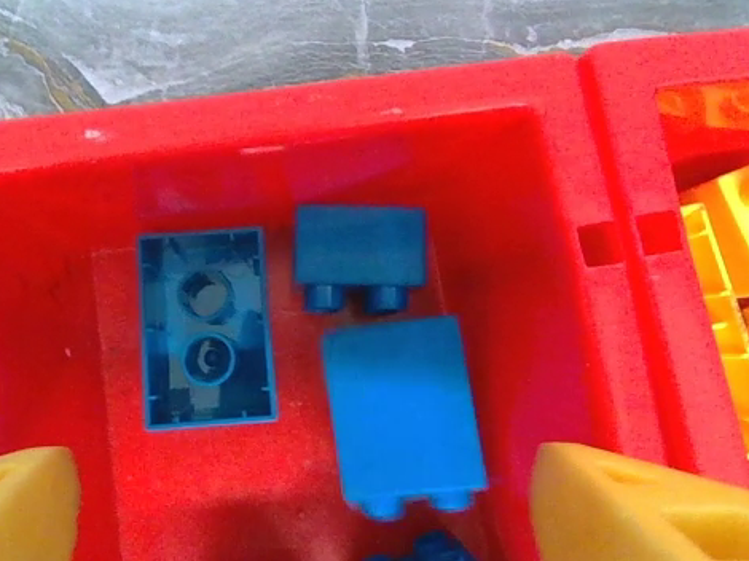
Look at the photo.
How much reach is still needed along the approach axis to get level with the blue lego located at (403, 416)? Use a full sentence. To be level with the blue lego located at (403, 416), the gripper must still advance 1.7 inches.
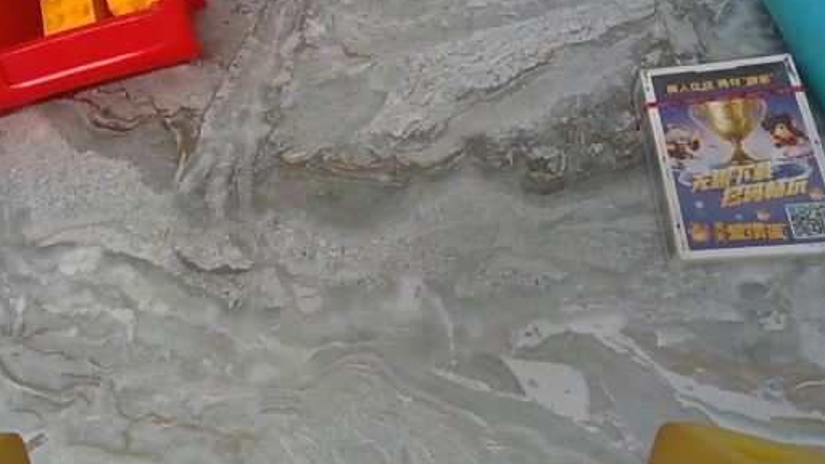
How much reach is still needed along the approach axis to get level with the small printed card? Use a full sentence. To be level with the small printed card, the gripper must still advance 6.2 inches.
